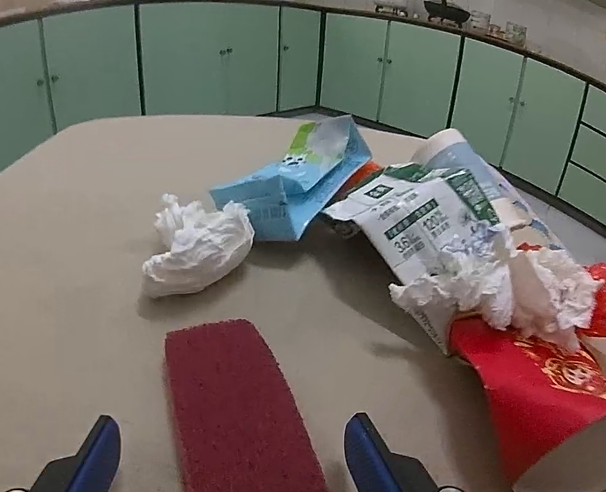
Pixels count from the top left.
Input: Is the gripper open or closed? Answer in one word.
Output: Open
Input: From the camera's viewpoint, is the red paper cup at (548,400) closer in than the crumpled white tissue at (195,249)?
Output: yes
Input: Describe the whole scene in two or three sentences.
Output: A beige tabletop holds a dark red, rough-looking block, a crumpled white tissue and a pile of litter that includes a light blue packet, a white and green carton, more tissue and a red paper cup. The tips of a gripper show at the bottom of the view, on either side of the red block. Pale green cupboards line the wall behind the table.
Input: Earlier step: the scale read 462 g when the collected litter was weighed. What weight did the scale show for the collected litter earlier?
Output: The scale showed 462 g.
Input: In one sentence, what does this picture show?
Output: It shows a gripper's view of a tabletop with a dark red block, crumpled tissues and discarded packaging, with green cupboards in the background.
